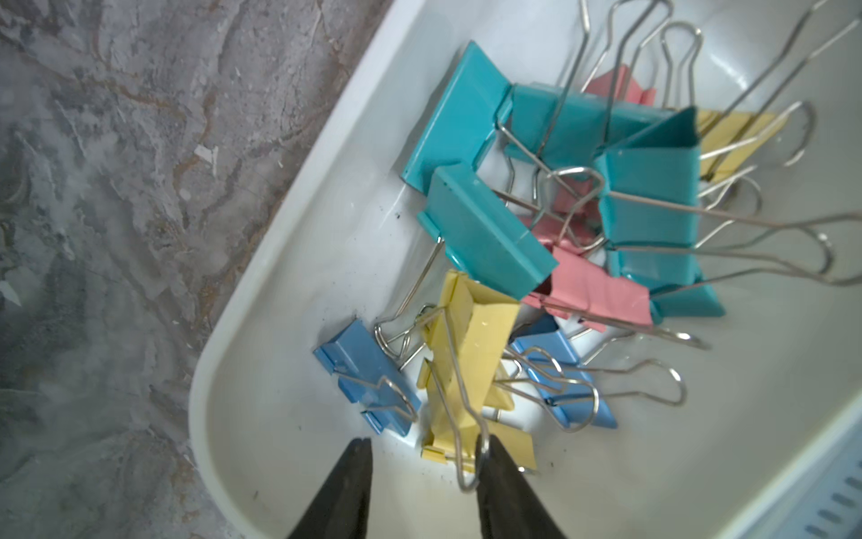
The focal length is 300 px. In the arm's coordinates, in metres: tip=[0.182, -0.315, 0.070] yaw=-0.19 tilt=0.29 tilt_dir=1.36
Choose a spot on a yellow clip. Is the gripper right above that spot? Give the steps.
Yellow clip: at (471, 354)
Going straight down, the gripper lands at: (422, 380)
Gap right in the image ≈ 0.017 m
Gap up in the image ≈ 0.023 m
Image right, in the arm's axes = (cos(yaw), sin(yaw)) = (cos(-0.19), sin(-0.19)) = (0.982, -0.189)
Image up, in the arm's axes = (-sin(yaw), cos(yaw)) = (0.189, 0.982)
Move = gap right × image right + gap up × image up = 0.017 × (0.982, -0.189) + 0.023 × (0.189, 0.982) = (0.021, 0.019) m
New position = tip + move = (0.182, -0.315) + (0.021, 0.019) = (0.203, -0.296) m
Distance to move = √(0.021² + 0.019²) = 0.028 m
Lined up (within 0.02 m)? 0.028 ≥ 0.02, so no
